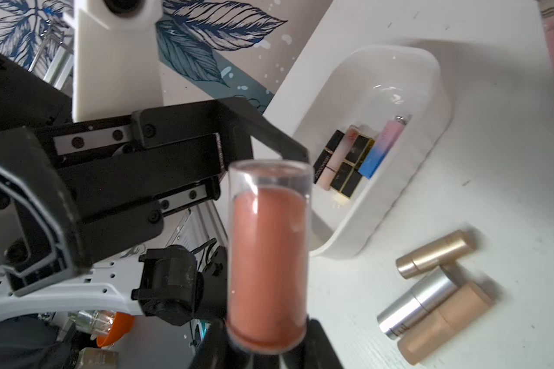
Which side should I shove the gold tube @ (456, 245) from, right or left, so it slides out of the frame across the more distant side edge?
right
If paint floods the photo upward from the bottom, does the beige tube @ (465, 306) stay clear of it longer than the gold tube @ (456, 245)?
no
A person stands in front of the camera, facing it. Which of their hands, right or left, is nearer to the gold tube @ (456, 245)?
left
